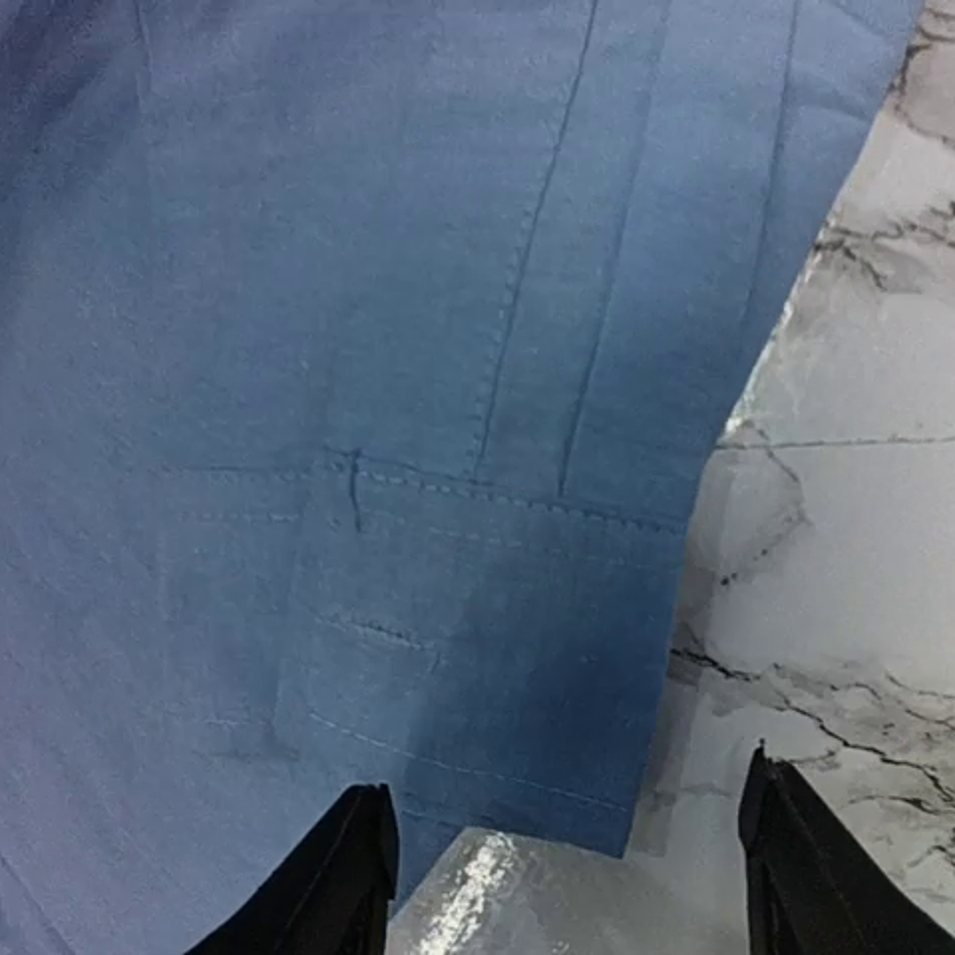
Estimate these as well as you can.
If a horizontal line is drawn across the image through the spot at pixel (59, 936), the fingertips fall above it.
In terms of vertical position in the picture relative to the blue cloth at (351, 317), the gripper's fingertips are further down.
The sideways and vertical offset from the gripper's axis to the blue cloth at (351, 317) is 1.4in to the left and 2.4in up.
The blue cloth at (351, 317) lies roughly 3.5in from the fingertips.
